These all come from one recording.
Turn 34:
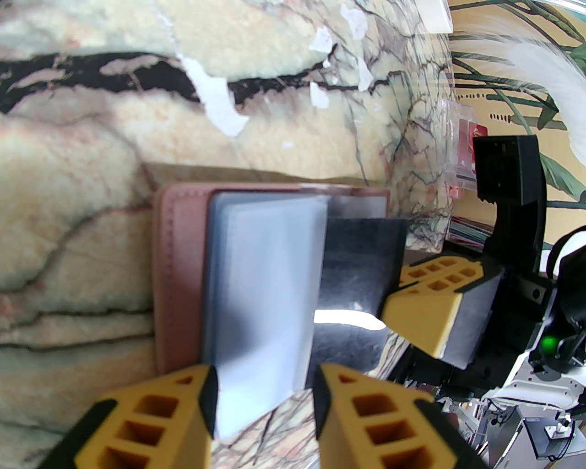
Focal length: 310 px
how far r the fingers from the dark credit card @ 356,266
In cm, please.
6.4
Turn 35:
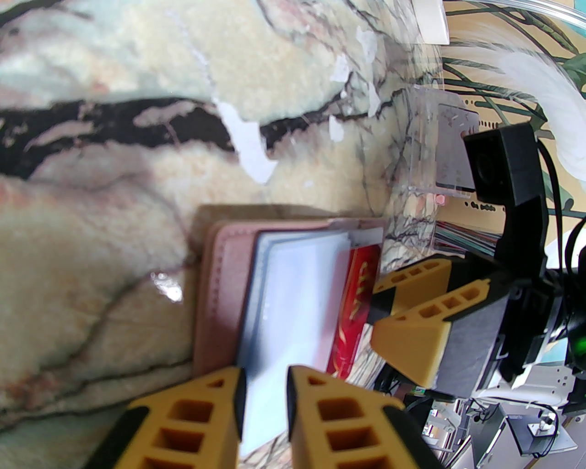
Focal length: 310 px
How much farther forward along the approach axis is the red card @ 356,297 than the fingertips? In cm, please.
4.6
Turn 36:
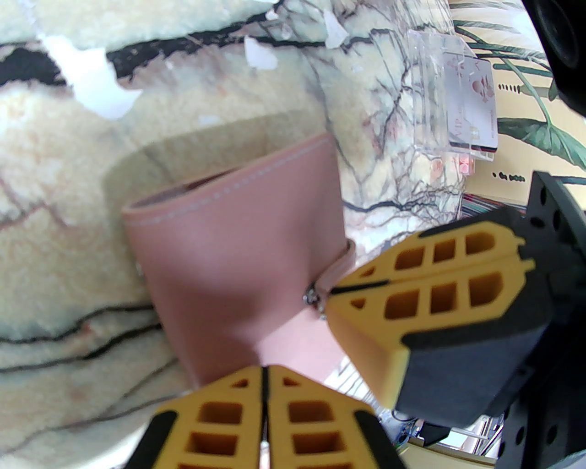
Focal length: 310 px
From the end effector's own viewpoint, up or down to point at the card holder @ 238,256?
up
